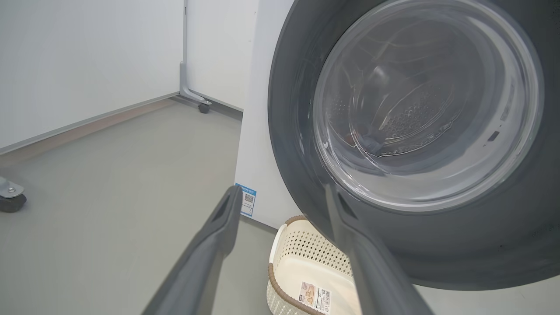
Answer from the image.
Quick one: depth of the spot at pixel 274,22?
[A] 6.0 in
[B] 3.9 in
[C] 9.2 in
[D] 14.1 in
D
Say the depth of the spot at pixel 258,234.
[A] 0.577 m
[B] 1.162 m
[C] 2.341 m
A
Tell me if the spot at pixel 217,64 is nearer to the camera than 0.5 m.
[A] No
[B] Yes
A
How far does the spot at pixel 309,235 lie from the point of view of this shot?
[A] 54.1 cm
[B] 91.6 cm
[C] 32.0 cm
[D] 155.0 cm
A
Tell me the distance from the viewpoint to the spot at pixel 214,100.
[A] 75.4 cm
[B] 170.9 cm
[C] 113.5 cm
C
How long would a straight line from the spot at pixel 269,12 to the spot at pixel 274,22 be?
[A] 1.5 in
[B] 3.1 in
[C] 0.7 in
C
